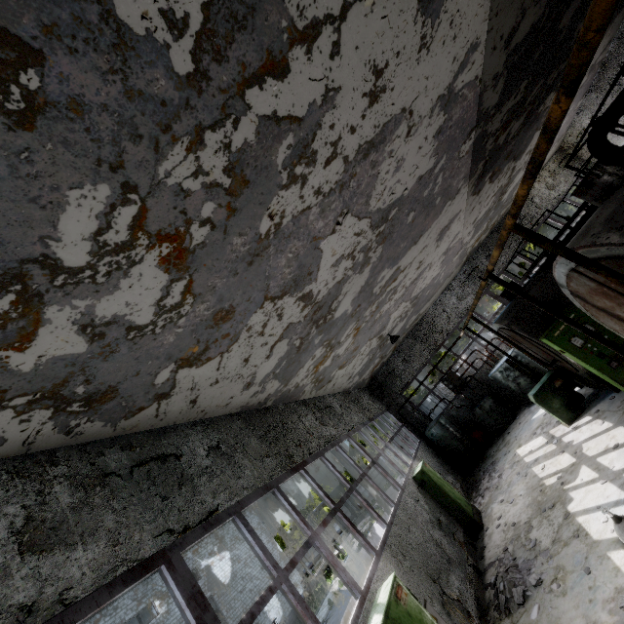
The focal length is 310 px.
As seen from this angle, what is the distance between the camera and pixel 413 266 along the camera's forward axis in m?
11.2

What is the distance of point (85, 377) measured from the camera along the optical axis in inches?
147

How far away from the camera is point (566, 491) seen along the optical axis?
25.9 feet

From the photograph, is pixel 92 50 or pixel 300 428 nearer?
pixel 92 50

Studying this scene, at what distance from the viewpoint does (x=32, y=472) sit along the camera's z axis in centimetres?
366

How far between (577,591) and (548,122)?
7694 millimetres

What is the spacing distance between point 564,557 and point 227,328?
8206 millimetres

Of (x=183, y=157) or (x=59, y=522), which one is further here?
(x=59, y=522)

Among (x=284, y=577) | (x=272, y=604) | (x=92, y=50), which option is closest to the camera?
(x=92, y=50)

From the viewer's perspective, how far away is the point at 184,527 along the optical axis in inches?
168

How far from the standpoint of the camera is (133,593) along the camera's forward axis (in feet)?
77.4

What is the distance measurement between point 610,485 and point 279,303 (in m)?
8.11

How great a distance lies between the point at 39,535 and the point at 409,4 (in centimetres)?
736

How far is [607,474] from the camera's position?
7051 millimetres

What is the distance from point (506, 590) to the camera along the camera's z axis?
684cm

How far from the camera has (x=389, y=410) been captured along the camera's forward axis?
60.5 feet

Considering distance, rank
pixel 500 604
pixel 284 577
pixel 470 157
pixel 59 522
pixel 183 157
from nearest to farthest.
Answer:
pixel 183 157, pixel 59 522, pixel 284 577, pixel 500 604, pixel 470 157

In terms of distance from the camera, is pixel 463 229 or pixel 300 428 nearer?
pixel 300 428

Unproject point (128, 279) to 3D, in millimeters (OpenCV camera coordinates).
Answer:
(-1985, -353, 3369)

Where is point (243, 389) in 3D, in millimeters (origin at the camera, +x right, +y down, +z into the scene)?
(-1565, 1764, 7102)

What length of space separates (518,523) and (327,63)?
1166 centimetres

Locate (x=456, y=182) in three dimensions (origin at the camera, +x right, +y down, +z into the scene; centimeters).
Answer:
(422, -376, 909)

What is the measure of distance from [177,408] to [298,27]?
5.66m
